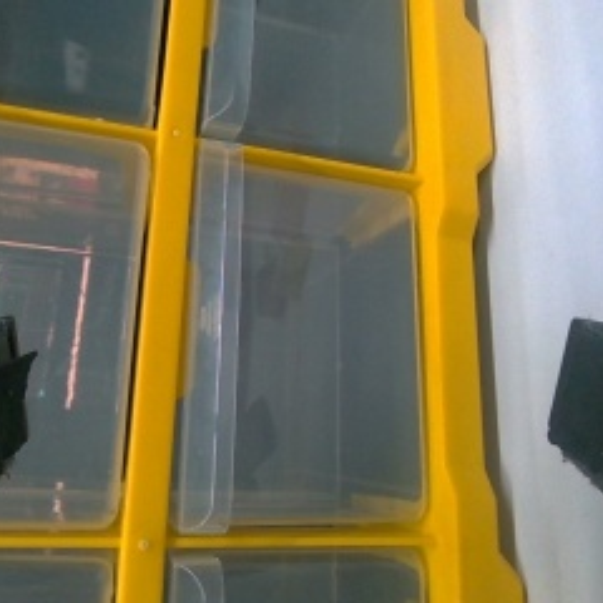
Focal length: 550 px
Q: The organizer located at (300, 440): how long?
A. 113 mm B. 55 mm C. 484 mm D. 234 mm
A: A
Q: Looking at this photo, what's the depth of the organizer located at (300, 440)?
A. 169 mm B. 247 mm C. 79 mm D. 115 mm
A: A
